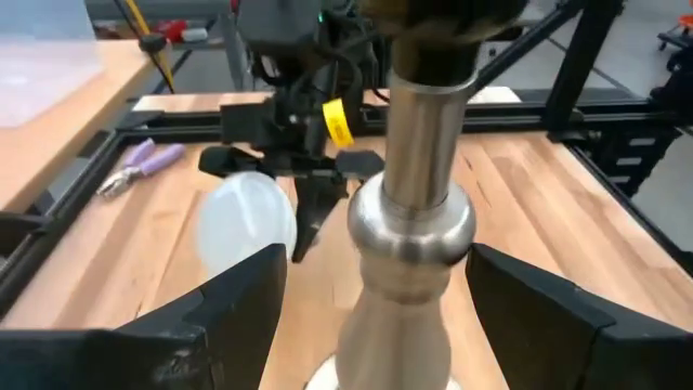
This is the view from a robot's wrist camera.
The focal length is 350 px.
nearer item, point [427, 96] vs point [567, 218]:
point [427, 96]
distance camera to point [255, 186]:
30.7cm
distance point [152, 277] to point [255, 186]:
20.7cm
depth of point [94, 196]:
51.7cm
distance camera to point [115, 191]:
50.9cm
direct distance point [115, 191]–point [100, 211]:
3.5cm
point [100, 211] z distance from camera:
49.3cm
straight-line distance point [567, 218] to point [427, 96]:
50.5cm
